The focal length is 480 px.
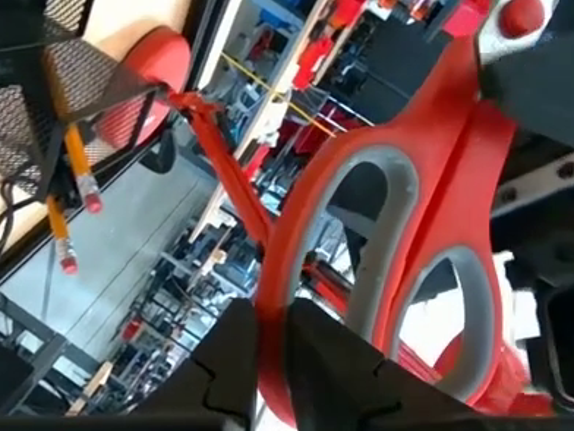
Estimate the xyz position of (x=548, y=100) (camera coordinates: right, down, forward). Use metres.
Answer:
(0.064, -0.028, 0.128)

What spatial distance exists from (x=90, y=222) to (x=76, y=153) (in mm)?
3339

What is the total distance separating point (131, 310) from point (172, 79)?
14.601 ft

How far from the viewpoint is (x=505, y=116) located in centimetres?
14.0

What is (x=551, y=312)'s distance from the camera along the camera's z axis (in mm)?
184

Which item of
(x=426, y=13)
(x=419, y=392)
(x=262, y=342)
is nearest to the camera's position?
(x=419, y=392)

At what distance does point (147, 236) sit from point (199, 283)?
0.809 meters

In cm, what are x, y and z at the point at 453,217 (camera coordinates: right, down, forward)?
(4.5, 0.1, 13.9)

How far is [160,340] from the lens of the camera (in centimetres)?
448.3

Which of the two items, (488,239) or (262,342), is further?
(488,239)

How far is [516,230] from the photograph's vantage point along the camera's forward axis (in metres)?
0.186

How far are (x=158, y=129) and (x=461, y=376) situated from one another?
0.591 metres

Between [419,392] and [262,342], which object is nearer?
[419,392]

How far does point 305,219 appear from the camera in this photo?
4.01 inches

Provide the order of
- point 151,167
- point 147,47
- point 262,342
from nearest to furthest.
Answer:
point 262,342, point 147,47, point 151,167

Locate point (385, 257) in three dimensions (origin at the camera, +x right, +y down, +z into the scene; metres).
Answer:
(0.024, 0.010, 0.121)

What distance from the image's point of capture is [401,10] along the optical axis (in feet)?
6.555

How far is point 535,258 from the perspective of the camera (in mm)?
186

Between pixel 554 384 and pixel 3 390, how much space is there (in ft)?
7.192

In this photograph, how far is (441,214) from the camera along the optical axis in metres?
0.136

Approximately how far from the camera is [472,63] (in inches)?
5.19

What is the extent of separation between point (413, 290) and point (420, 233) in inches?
0.62

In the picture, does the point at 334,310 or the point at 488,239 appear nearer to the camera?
the point at 488,239
